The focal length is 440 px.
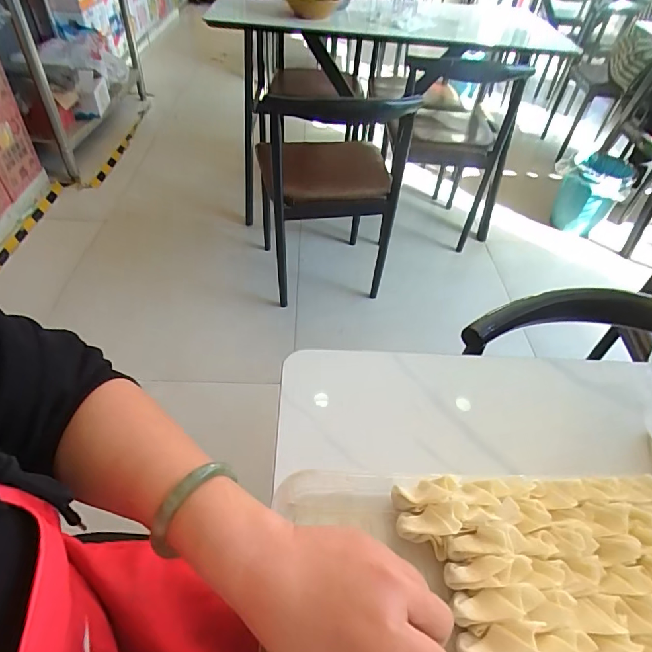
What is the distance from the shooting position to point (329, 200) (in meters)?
1.201

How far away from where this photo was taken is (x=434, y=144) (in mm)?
1529

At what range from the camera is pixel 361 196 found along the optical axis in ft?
3.938

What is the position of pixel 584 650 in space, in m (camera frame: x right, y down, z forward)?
(0.151, 0.189, 0.254)

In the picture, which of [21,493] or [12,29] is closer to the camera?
[21,493]

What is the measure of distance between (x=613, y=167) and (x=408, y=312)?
124.5 cm

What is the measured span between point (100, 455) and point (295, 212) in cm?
99.7

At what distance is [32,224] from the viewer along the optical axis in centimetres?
167.9

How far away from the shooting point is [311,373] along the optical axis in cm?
41.9

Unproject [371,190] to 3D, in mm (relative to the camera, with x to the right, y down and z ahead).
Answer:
(127, -373, 1205)

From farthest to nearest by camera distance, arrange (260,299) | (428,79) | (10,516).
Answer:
1. (428,79)
2. (260,299)
3. (10,516)

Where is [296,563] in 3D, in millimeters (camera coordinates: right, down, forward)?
(-16, 129, 237)

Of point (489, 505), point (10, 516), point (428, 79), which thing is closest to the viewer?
point (10, 516)

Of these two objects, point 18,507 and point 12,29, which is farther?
point 12,29

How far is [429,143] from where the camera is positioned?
1551mm

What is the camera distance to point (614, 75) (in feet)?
6.334

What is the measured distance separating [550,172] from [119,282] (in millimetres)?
2111

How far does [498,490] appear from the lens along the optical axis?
1.035ft

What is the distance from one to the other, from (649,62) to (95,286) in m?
2.461

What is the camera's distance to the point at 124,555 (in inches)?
17.68

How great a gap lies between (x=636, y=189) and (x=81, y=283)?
89.47 inches

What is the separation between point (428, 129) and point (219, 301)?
0.985m

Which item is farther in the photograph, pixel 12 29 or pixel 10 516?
pixel 12 29
